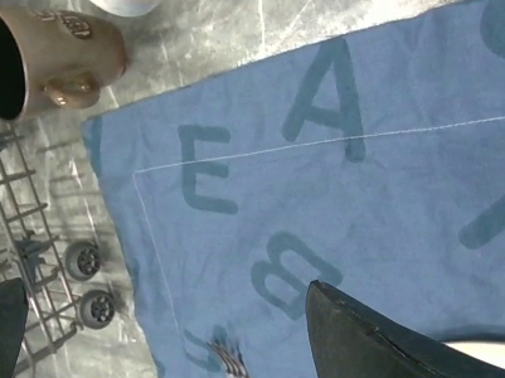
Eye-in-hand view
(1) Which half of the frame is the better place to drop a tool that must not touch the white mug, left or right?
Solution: Right
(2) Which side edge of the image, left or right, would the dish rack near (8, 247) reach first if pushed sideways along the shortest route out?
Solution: Left
